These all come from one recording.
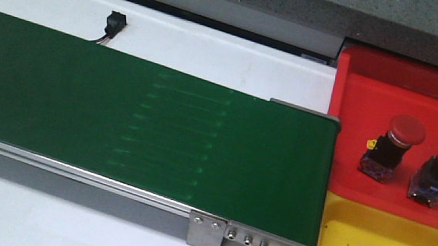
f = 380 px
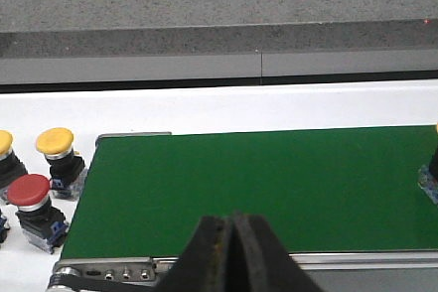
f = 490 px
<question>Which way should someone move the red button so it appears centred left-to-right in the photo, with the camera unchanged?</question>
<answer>right</answer>
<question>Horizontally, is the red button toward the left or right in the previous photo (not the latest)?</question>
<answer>right</answer>
